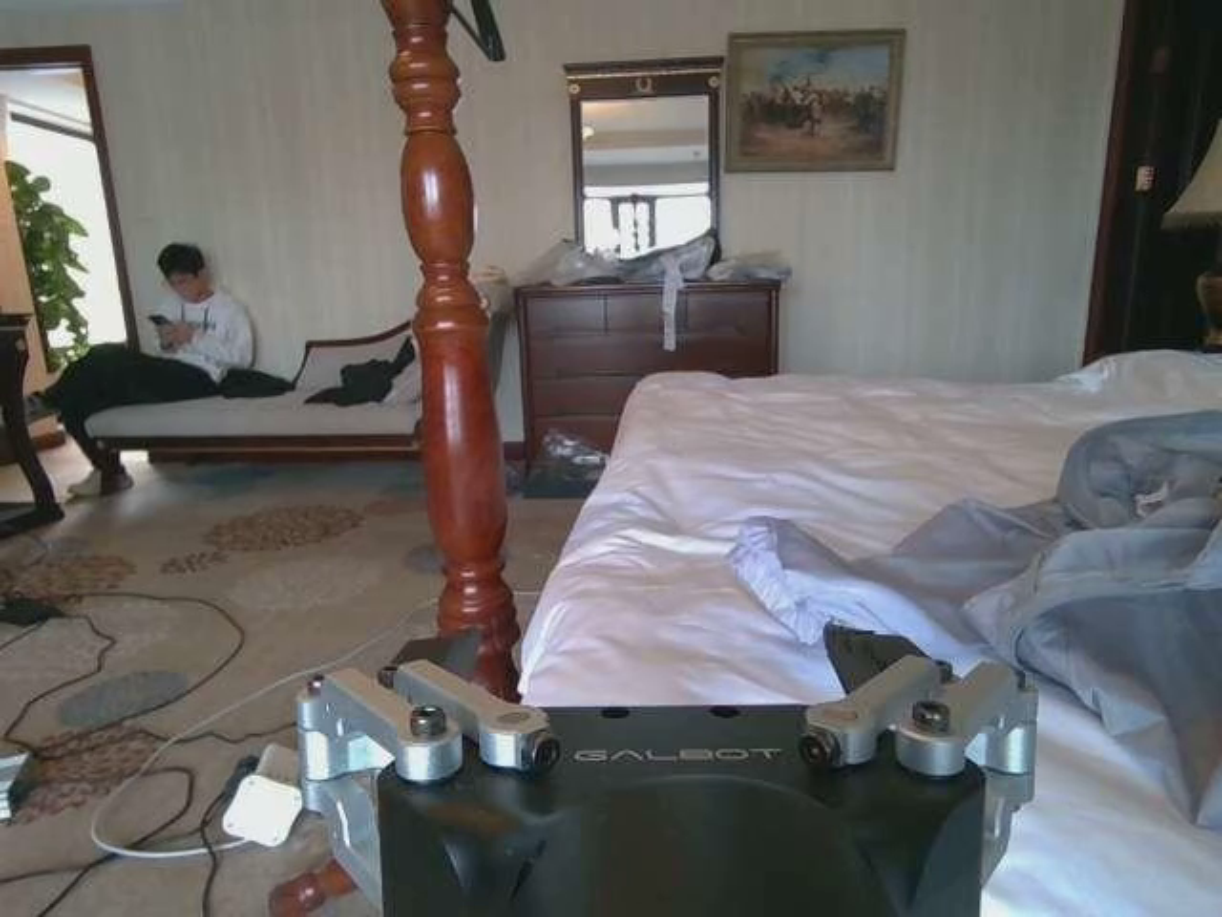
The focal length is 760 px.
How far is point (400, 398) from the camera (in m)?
3.305
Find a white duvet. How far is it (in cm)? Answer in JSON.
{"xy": [642, 619], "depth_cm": 52.7}
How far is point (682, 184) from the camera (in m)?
3.629
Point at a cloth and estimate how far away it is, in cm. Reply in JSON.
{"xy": [222, 344], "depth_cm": 380.4}
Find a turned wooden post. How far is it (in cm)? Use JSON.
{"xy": [464, 467], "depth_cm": 87.4}
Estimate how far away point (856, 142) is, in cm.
356.7
